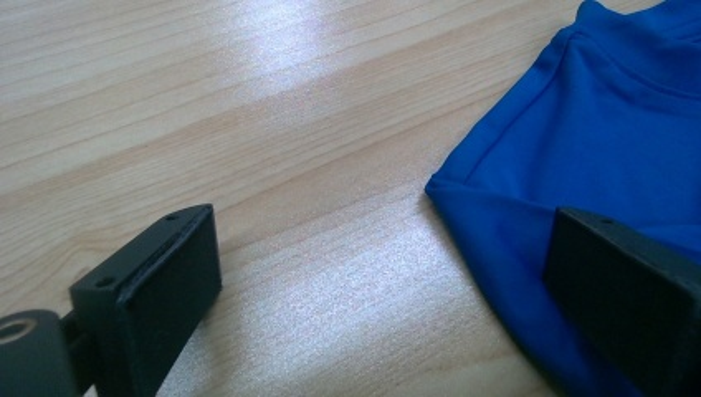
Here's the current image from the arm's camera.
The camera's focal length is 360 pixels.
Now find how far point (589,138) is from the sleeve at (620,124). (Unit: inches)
0.6 inches
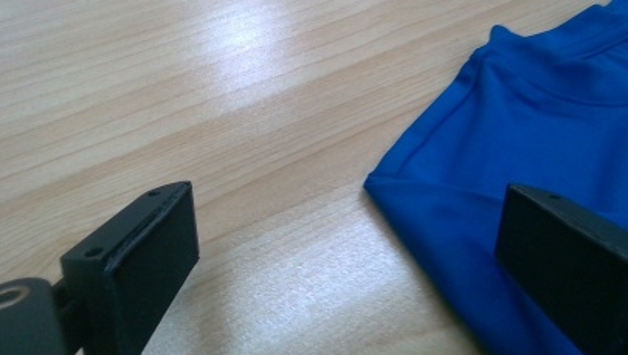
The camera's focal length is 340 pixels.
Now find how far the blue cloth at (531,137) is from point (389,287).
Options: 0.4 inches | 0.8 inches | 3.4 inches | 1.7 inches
3.4 inches
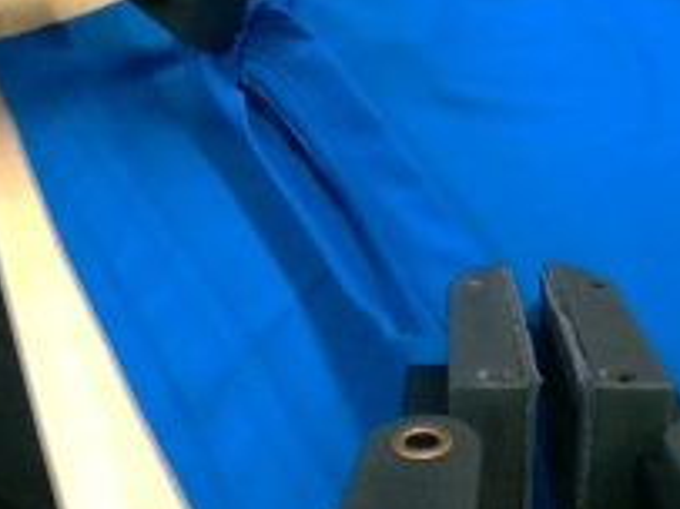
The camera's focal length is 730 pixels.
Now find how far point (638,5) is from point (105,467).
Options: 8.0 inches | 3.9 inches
8.0 inches
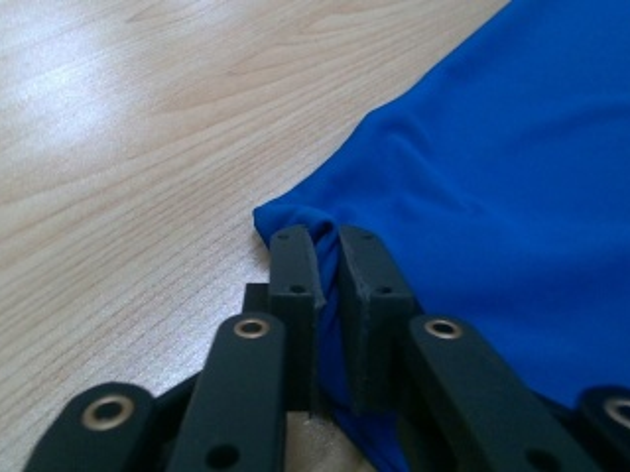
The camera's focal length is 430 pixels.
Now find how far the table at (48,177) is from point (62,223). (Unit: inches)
0.8 inches
